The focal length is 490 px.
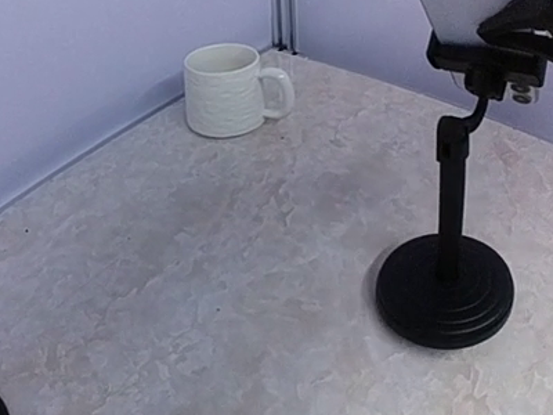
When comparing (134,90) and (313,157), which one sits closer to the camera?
(313,157)

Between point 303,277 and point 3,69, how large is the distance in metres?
0.386

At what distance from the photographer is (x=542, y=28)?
0.699 feet

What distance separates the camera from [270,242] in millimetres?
445

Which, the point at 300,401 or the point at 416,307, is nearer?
the point at 300,401

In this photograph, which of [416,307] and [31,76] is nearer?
[416,307]

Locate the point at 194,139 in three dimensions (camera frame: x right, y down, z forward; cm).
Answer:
(-9.8, -8.2, 57.7)

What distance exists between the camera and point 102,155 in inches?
22.10

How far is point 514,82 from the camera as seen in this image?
267 millimetres

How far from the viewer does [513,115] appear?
25.83 inches

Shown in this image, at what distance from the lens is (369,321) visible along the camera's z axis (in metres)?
0.375

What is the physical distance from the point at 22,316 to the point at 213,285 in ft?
0.569

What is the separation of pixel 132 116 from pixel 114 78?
0.069 metres

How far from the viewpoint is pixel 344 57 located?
79.5 centimetres

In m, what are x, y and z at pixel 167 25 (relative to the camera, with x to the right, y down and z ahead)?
(-0.146, -0.251, 0.630)

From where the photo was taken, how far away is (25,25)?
18.20 inches

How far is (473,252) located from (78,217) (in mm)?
383

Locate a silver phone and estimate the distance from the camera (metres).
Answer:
(467, 7), 0.258 metres
